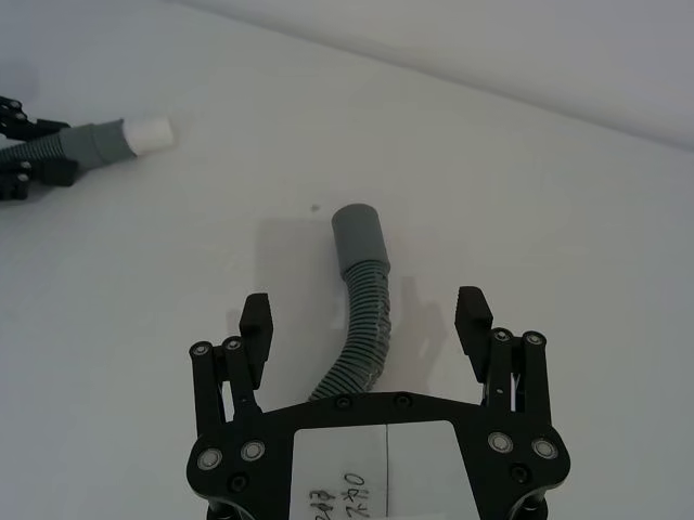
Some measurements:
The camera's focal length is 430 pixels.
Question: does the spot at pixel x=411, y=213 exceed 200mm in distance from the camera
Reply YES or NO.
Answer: YES.

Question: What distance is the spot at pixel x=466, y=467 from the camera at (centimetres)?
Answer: 10.1cm.

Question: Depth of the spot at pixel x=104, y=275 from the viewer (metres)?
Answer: 0.243m.

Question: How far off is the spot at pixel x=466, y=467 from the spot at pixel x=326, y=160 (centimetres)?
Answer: 22.3cm.

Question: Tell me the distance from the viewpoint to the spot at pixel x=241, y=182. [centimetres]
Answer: 27.7cm.

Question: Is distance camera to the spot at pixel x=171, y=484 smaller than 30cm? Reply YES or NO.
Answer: YES.

